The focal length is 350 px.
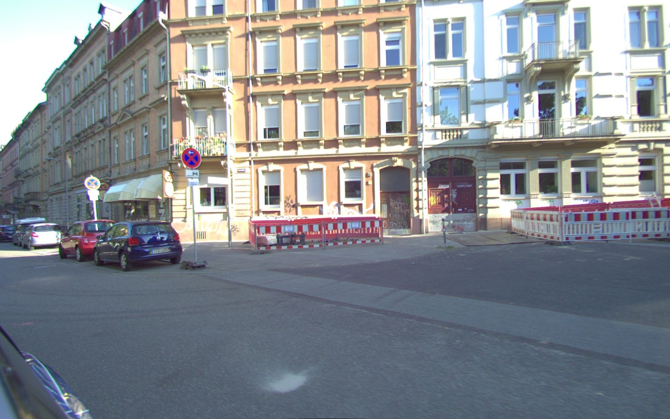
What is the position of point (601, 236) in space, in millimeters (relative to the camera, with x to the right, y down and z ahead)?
(8906, 909, 11401)

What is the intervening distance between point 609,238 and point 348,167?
11125mm

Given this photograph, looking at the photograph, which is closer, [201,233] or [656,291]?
[656,291]

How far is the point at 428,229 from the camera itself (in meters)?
17.9

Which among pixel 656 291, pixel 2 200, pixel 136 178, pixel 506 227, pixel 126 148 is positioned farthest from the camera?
pixel 2 200

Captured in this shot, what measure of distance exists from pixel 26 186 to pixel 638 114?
6841cm

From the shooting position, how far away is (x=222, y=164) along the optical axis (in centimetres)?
1806

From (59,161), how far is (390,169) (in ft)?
119

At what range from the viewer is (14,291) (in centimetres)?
766

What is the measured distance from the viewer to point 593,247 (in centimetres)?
1059

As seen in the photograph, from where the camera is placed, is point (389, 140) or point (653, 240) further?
point (389, 140)

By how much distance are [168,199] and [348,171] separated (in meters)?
9.73

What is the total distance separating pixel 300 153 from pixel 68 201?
29407mm

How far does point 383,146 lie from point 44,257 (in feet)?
57.1

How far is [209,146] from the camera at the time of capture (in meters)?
18.7

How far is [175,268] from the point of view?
1030 cm

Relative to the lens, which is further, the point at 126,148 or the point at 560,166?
the point at 126,148

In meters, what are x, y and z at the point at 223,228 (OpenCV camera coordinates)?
(-5.73, 1.05, 18.74)

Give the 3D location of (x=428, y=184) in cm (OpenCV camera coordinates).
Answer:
(514, -120, 1812)

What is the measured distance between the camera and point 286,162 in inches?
735

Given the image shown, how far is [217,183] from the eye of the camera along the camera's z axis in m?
15.5

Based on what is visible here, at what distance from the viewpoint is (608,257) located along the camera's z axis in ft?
28.8

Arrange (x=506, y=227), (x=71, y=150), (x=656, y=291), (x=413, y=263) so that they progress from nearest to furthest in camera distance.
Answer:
1. (x=656, y=291)
2. (x=413, y=263)
3. (x=506, y=227)
4. (x=71, y=150)
